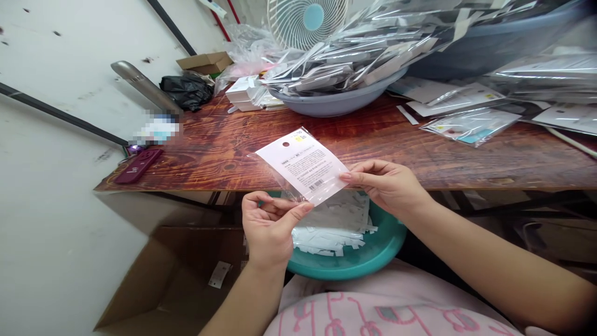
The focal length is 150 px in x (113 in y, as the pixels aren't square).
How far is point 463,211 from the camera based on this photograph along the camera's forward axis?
64.5 cm

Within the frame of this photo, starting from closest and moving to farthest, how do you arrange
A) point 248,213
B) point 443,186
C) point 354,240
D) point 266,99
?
point 248,213 → point 443,186 → point 354,240 → point 266,99

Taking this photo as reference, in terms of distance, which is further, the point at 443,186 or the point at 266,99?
the point at 266,99

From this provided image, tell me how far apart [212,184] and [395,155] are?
0.416 meters

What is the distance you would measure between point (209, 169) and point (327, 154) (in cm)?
32.7

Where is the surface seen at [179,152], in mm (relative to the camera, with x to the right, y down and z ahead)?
(-373, -69, 484)

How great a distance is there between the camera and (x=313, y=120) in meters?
0.428

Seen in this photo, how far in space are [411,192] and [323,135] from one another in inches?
10.15

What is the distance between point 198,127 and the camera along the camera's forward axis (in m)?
0.561

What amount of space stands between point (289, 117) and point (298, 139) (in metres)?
0.298

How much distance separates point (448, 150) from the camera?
0.906 feet

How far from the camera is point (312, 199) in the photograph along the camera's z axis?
20.0 cm

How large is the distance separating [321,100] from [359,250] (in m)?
0.423

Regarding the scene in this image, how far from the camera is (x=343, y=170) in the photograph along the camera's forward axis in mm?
215

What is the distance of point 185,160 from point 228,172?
189 millimetres

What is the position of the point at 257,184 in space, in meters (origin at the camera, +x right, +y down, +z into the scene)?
(-0.076, 0.049, 0.325)

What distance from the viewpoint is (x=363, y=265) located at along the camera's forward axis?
8.45 inches

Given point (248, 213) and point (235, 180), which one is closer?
point (248, 213)

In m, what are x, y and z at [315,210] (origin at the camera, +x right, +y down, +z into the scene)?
(0.061, 0.148, 0.383)

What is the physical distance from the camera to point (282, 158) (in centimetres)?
19.9

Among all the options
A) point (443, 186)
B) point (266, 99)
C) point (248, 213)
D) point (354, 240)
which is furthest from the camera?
point (266, 99)

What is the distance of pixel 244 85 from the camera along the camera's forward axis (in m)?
0.496
